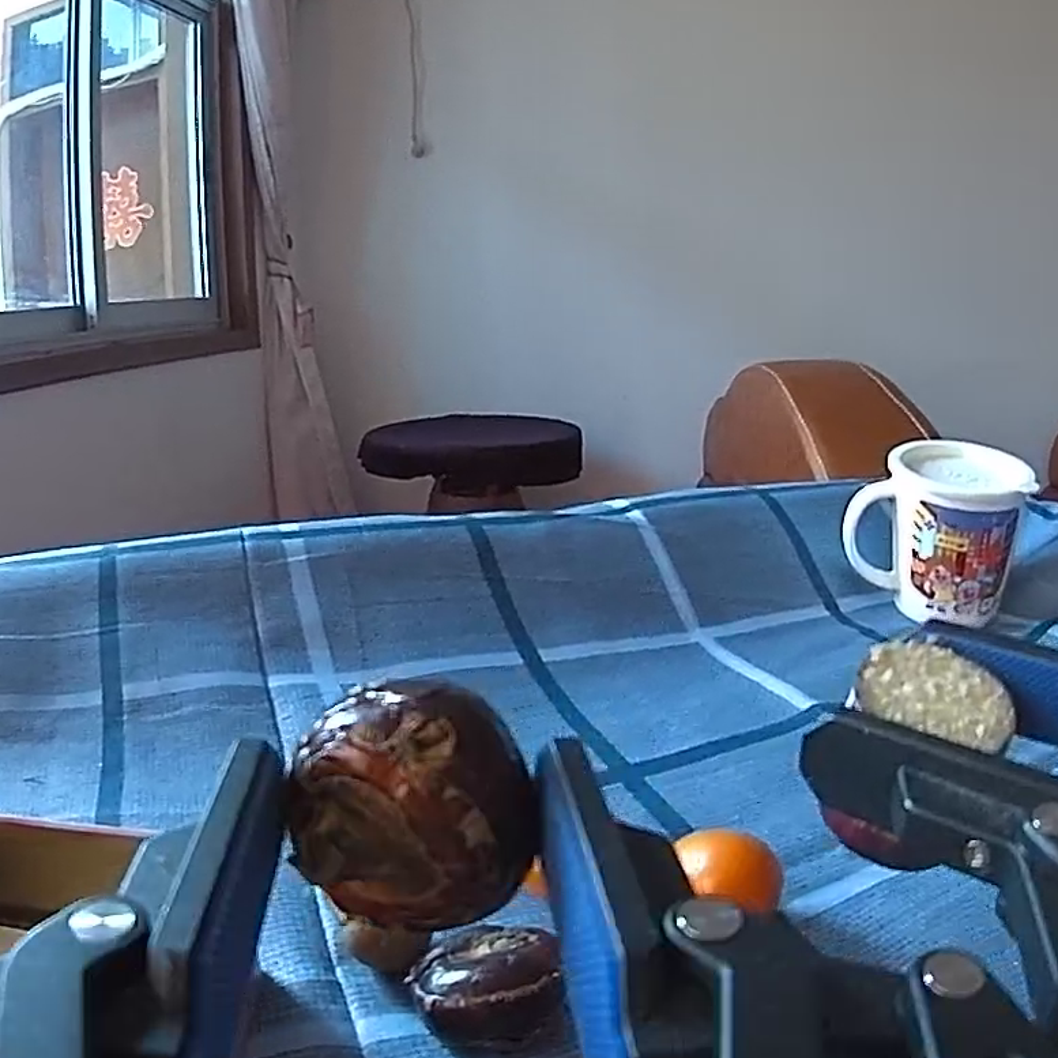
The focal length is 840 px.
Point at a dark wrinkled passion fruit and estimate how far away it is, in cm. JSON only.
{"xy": [411, 819], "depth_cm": 10.8}
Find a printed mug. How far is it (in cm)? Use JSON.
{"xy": [949, 531], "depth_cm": 40.7}
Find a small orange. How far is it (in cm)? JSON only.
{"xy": [729, 866], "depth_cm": 21.7}
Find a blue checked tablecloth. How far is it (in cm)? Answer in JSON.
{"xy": [293, 652], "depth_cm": 40.7}
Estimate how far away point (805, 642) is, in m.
0.43
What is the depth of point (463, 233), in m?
2.43
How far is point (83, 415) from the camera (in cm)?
166.1
